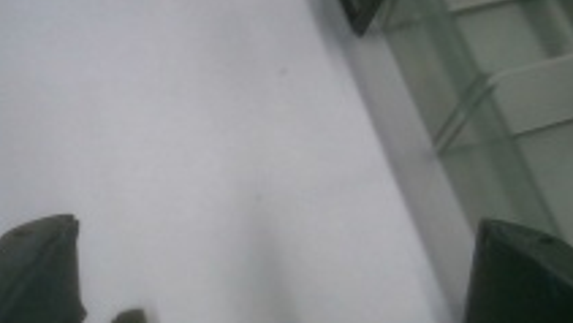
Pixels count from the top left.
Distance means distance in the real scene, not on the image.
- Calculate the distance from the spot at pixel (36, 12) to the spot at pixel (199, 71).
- 0.062m
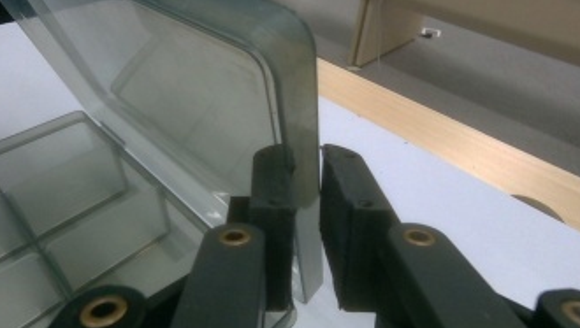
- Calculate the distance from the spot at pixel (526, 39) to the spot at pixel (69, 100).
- 1.375m
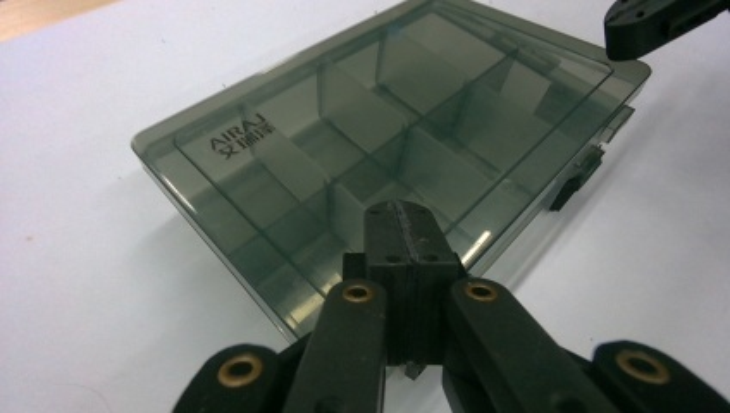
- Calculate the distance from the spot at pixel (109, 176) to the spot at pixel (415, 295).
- 0.271m
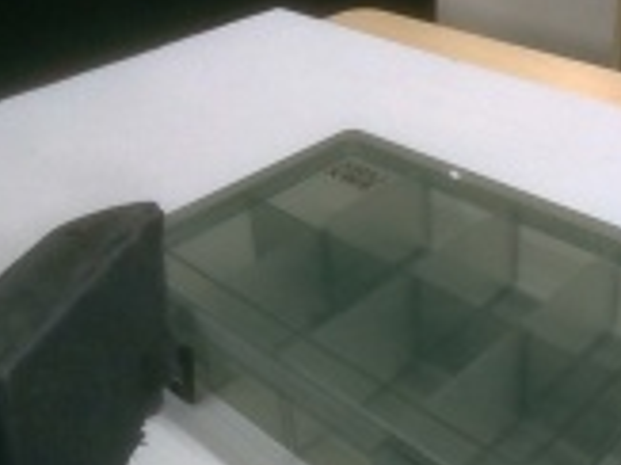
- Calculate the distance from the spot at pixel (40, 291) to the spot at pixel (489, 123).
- 0.435m
